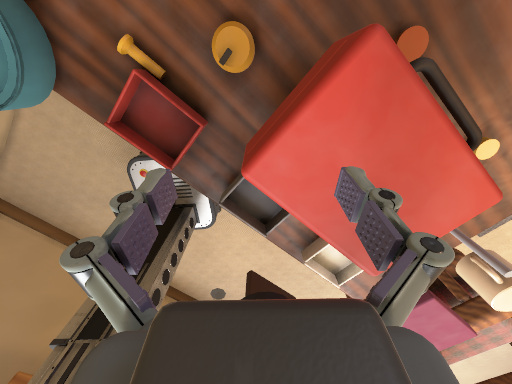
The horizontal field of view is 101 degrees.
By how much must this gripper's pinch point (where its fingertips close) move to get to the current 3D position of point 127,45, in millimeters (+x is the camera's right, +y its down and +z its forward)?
(-181, -199, 159)

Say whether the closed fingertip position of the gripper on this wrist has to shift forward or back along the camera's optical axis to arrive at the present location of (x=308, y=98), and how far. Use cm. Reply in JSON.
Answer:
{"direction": "forward", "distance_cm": 5.6}

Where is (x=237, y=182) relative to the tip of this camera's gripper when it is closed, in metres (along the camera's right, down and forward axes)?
(-0.033, -0.010, 0.238)

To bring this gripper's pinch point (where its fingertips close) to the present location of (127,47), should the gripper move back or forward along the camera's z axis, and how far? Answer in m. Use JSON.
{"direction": "forward", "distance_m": 0.161}

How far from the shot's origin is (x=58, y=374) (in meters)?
0.508

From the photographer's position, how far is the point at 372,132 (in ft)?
0.675

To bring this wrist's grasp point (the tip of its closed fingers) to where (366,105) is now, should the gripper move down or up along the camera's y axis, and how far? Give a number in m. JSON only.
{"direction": "up", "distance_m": 0.072}

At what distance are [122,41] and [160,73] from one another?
56mm

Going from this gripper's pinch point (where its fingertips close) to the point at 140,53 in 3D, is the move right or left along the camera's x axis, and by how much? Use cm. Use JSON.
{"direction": "left", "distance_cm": 16.7}

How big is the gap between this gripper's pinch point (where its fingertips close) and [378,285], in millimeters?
89

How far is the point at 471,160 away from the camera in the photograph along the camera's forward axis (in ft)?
0.714

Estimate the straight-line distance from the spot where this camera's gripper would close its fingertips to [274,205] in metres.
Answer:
0.299

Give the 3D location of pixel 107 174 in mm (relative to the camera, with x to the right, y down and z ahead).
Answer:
(-952, -112, 1362)

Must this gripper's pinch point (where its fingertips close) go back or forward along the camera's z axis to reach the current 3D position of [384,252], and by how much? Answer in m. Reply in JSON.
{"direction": "back", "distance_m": 0.048}

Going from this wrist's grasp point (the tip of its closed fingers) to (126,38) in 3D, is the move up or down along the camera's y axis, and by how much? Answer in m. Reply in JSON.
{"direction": "up", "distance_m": 0.206}

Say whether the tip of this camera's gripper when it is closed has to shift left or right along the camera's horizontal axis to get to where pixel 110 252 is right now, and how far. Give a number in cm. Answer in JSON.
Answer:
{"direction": "left", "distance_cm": 5.9}

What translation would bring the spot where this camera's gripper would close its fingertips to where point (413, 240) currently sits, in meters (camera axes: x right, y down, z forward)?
(0.062, 0.026, -0.056)

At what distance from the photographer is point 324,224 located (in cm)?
25.8
